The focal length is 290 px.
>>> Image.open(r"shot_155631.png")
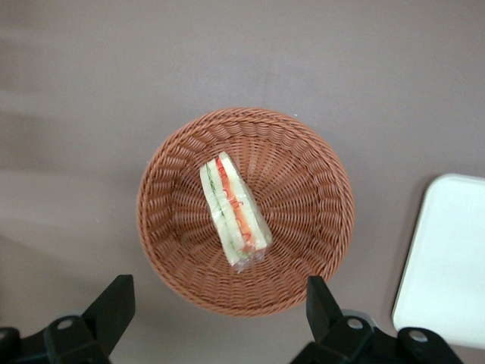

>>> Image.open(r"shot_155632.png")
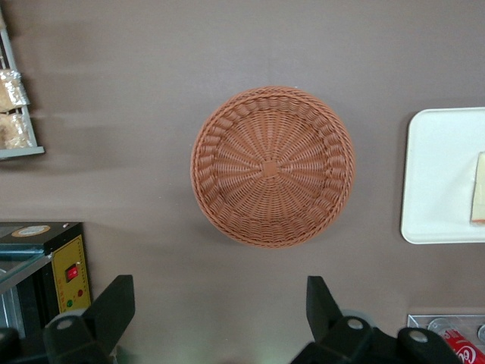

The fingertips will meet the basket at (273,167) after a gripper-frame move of 3 inches right, 1 inch up and 16 inches forward.
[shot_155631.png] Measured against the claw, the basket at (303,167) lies right.
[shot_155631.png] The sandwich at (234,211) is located 7 inches from the end effector's fingertips.
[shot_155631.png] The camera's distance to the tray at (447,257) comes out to 18 inches.
